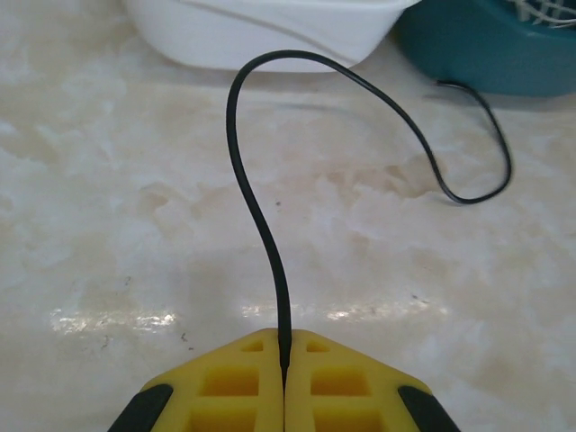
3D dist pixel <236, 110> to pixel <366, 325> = 13 centimetres
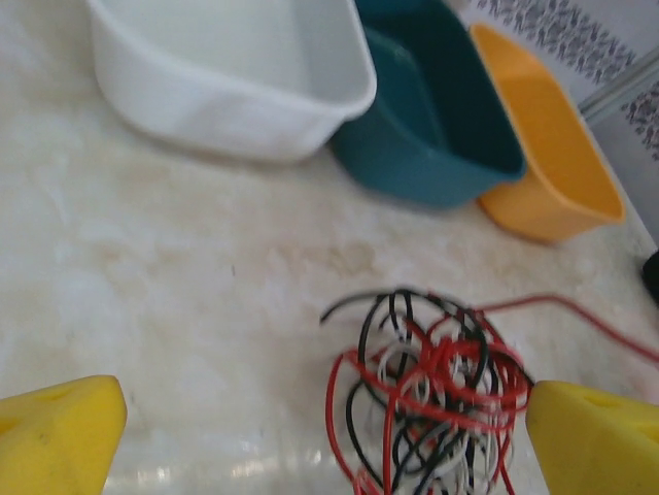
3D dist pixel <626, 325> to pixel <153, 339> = 48 centimetres
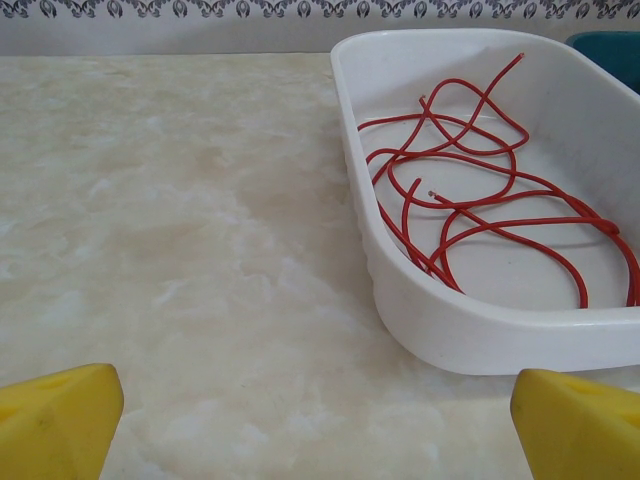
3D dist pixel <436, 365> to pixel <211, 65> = 35 centimetres
